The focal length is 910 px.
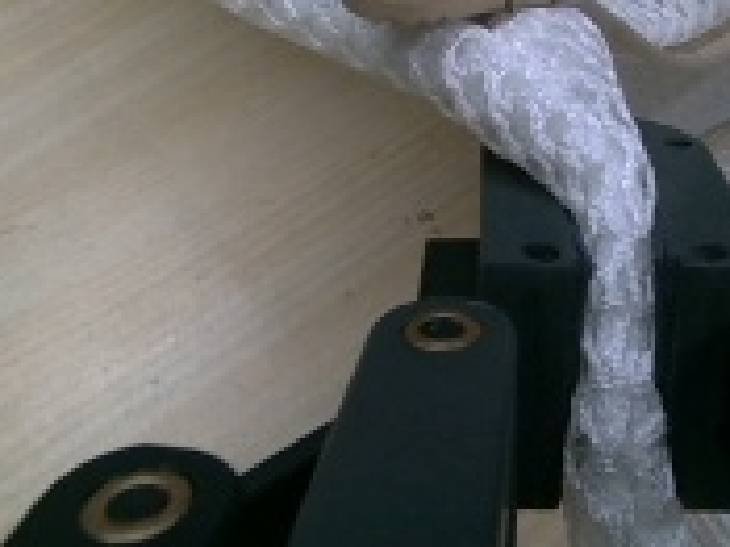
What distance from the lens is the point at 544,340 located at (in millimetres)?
80

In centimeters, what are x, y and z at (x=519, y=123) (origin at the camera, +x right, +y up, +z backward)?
(1.5, 1.4, -8.5)

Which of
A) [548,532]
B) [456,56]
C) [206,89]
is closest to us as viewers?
[456,56]

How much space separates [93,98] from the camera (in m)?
0.179

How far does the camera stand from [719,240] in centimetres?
7.7

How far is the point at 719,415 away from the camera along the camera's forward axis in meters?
0.076

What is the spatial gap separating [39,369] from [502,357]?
0.107m

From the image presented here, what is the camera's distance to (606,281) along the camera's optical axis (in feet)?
0.266

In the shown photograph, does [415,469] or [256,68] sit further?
[256,68]

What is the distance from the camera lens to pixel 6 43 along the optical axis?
185mm

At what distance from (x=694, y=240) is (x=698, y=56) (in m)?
0.072

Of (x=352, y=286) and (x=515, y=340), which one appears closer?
(x=515, y=340)

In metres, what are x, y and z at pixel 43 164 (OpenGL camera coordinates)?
(-0.056, 0.020, -0.173)

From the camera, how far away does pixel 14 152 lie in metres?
0.175

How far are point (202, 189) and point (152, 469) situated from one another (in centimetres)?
10.8

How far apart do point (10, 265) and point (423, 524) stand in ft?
0.416

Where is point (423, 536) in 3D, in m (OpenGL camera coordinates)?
(0.004, -0.015, -0.055)

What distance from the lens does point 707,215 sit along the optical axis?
82 millimetres

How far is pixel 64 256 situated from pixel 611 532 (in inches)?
4.51

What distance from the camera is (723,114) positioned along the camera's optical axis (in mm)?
162

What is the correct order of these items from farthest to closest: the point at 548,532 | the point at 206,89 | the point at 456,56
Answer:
the point at 206,89
the point at 548,532
the point at 456,56

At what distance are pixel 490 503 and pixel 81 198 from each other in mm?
130

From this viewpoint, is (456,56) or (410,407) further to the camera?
(456,56)
